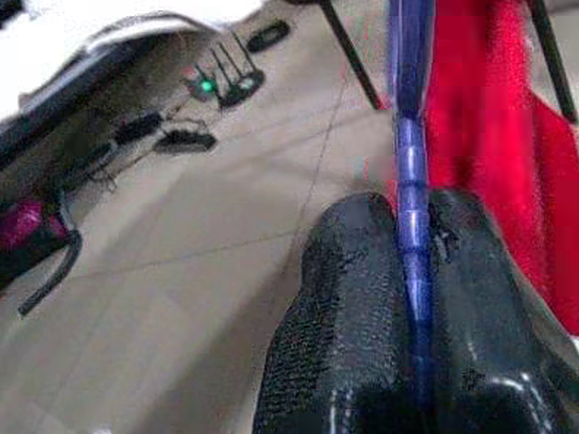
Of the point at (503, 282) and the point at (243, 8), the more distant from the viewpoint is the point at (243, 8).
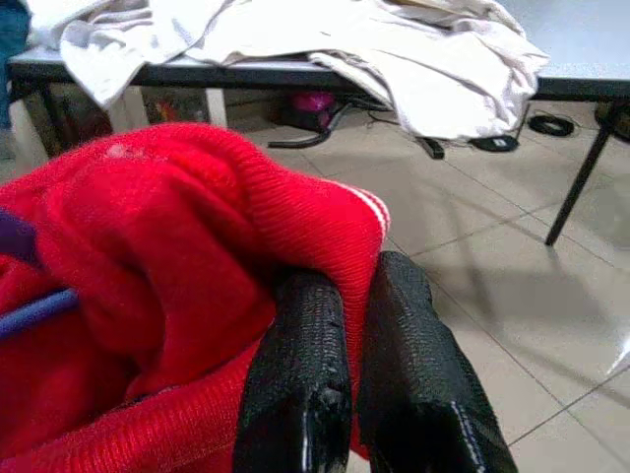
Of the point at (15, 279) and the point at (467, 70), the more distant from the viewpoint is the point at (467, 70).
